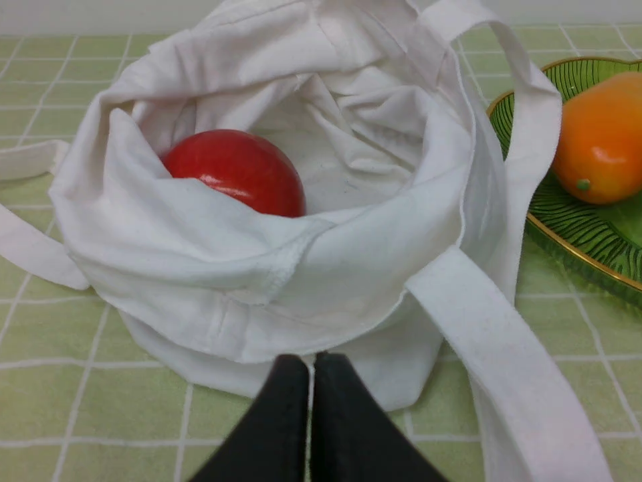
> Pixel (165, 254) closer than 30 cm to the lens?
Yes
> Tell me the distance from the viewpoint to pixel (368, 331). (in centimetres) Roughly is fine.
Close to 22 cm.
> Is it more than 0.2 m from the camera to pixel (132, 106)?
Yes
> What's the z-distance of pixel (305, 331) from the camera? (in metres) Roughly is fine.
0.23 m or so.
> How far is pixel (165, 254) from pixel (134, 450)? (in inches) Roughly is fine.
About 3 in apart.
